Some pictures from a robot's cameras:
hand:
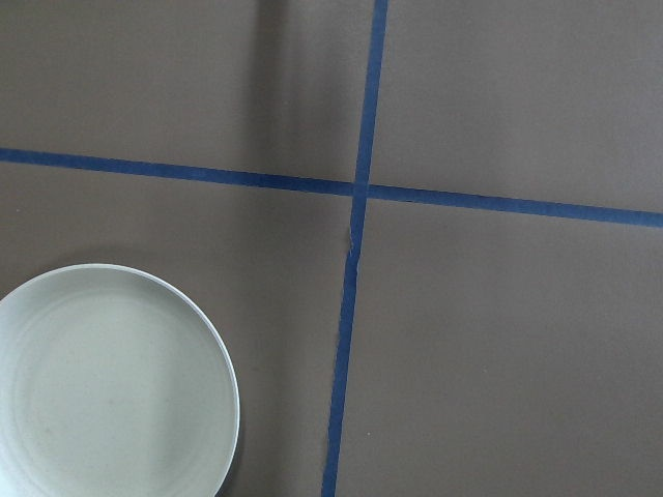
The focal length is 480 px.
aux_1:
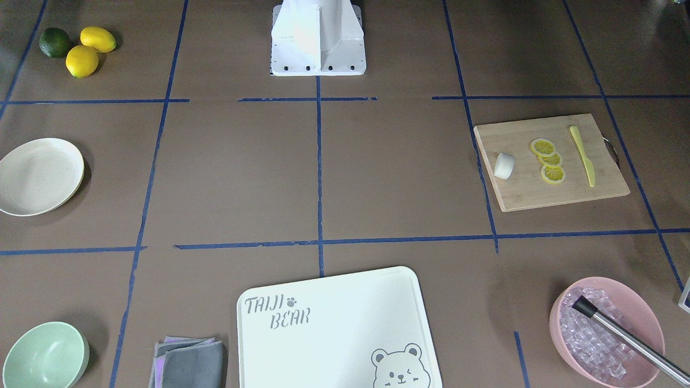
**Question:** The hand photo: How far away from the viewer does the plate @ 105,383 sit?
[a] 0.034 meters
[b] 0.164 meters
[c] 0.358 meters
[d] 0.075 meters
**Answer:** c

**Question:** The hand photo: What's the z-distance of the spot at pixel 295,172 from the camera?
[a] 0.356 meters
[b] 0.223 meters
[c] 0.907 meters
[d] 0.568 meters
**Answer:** a

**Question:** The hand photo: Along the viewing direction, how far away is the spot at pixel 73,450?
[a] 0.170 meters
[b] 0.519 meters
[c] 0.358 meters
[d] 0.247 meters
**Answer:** c

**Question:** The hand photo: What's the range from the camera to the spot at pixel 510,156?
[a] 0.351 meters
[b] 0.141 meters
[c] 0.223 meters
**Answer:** a

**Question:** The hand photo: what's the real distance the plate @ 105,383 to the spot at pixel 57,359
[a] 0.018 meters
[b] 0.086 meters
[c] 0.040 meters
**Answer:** c

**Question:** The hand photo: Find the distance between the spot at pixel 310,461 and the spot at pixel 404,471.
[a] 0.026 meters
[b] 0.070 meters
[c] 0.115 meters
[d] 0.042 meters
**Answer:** b

